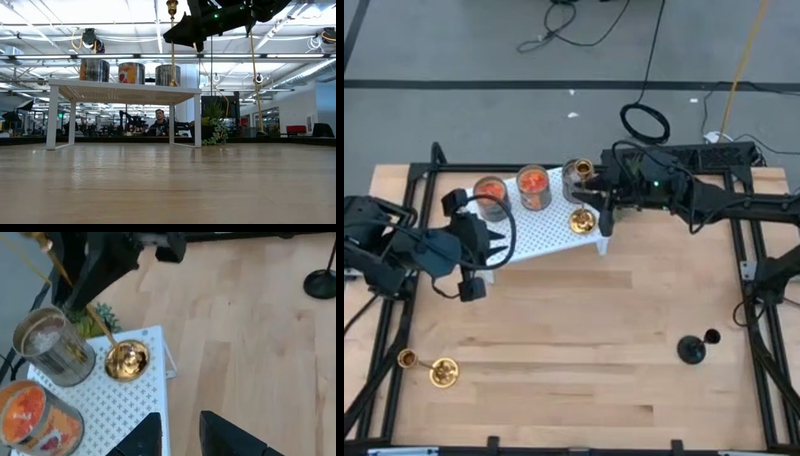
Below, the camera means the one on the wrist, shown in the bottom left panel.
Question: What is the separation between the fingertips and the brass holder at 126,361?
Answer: 11.5 inches

